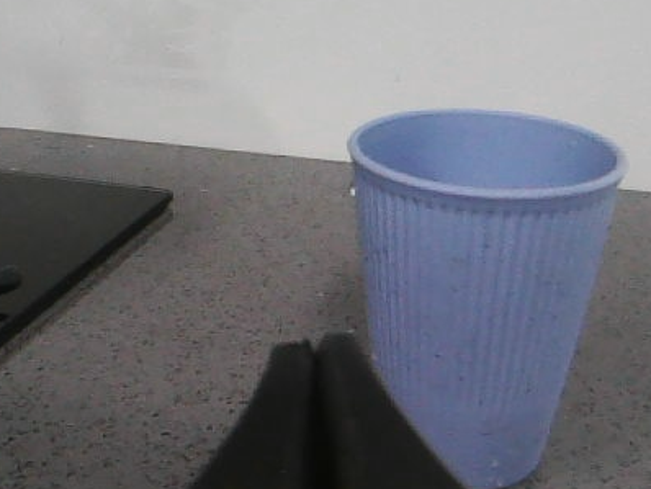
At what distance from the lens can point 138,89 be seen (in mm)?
572

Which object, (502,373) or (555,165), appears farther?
(555,165)

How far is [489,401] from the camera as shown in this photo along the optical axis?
0.242m

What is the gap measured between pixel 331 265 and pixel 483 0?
0.667 ft

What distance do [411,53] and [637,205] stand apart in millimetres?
168

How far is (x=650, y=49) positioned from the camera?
0.476 m

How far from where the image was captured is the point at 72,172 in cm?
52.5

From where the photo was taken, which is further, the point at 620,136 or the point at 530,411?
the point at 620,136

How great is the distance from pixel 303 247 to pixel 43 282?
133mm

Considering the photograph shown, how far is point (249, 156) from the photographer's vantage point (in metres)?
0.561

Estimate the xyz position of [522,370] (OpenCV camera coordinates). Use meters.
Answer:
(0.057, 0.036, 0.237)

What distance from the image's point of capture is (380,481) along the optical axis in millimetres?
79

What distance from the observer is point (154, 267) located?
0.407 m

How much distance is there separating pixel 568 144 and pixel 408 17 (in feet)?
0.883

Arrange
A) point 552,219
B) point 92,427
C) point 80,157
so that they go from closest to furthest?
point 552,219 → point 92,427 → point 80,157

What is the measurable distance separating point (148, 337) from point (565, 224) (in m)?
0.197

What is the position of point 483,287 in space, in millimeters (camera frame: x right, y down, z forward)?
(43, 11, 220)

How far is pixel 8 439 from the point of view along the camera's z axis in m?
0.284

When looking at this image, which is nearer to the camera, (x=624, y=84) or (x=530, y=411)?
(x=530, y=411)

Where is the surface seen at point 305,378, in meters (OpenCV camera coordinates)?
(-0.003, 0.016, 0.100)

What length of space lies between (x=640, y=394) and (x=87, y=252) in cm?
25.9

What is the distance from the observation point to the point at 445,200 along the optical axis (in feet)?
0.684

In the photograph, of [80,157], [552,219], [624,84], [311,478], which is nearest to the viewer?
[311,478]
